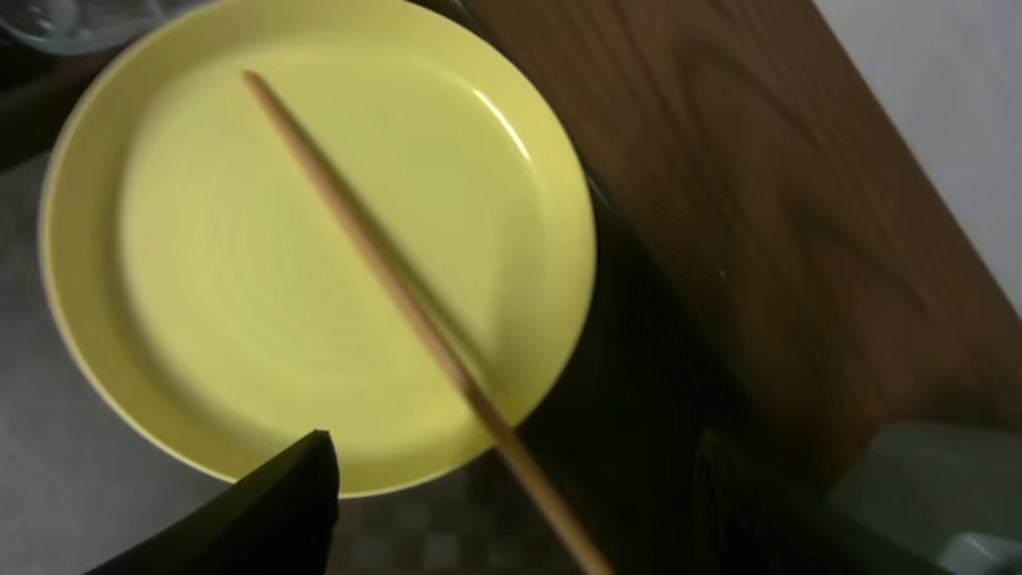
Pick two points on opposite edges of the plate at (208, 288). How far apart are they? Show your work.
Real size ≈ 18.4 cm
Edges: (40, 249), (594, 249)
Apparent size = 594 - 40 = 554 px
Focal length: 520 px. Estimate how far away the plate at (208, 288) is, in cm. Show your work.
Distance = focal length · real size / apparent size = 520 · 18.4 / 554 = 17.3 cm
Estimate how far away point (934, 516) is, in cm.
22.7
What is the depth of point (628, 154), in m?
0.25
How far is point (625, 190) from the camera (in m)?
0.24
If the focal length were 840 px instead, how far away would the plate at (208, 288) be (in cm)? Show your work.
Distance = focal length · real size / apparent size = 840 · 18.4 / 554 = 27.9 cm
